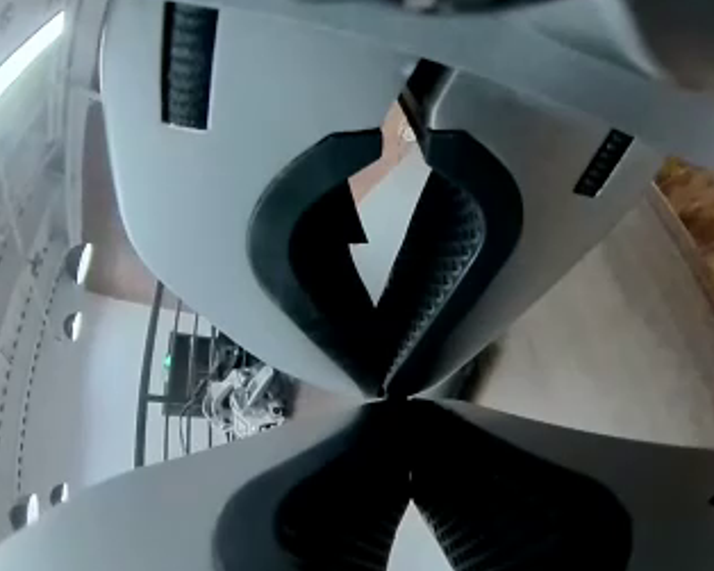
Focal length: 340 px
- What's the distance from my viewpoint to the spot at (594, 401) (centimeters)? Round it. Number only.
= 27
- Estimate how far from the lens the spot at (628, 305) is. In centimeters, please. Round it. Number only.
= 25
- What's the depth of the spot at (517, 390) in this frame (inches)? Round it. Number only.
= 13
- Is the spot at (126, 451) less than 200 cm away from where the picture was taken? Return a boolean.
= false
